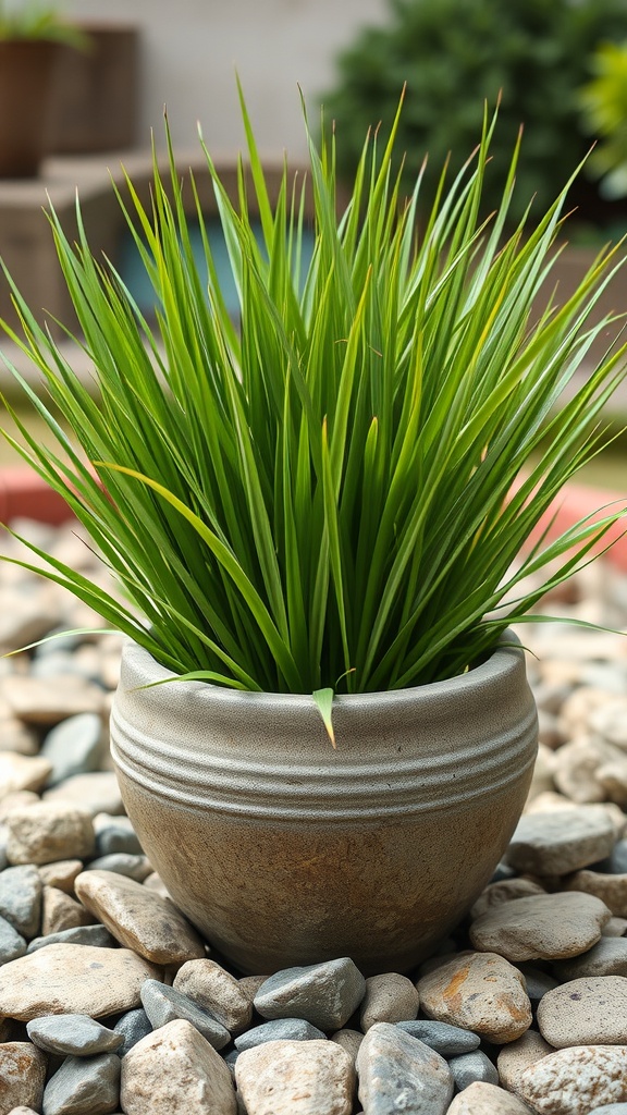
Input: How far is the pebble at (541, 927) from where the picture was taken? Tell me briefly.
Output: About 1158 mm.
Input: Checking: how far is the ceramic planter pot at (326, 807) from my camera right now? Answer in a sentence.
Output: It's about 1059 mm away.
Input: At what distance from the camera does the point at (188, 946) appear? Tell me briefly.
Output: 1162 mm.
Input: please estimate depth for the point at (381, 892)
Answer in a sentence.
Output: That's 1087 mm.
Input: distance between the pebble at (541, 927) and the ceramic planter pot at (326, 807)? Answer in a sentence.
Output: They're about 184 mm apart.
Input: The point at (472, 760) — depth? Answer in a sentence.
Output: It's 1086 mm away.
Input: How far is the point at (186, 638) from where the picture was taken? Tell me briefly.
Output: About 1150 mm.
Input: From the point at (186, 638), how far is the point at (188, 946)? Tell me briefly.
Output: ~187 mm
